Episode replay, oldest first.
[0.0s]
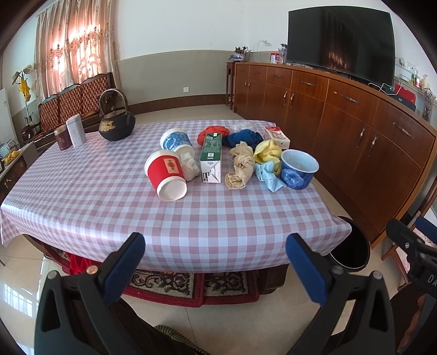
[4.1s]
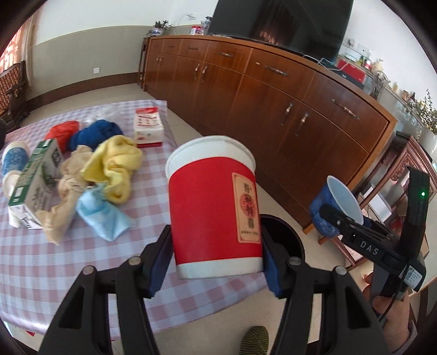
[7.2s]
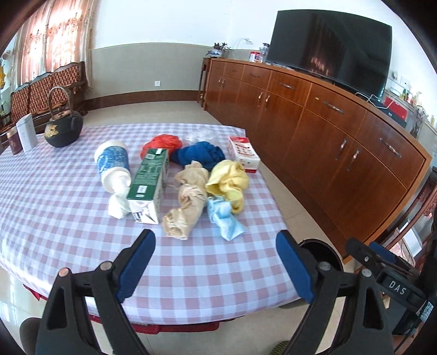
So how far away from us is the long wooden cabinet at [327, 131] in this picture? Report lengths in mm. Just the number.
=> 727
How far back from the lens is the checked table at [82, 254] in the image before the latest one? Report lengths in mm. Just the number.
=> 128
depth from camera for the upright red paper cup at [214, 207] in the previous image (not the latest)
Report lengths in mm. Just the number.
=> 87
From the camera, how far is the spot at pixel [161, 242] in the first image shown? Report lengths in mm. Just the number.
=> 239
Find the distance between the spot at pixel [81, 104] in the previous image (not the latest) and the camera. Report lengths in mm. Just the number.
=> 1336
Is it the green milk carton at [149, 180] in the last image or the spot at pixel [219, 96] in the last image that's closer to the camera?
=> green milk carton at [149, 180] in the last image
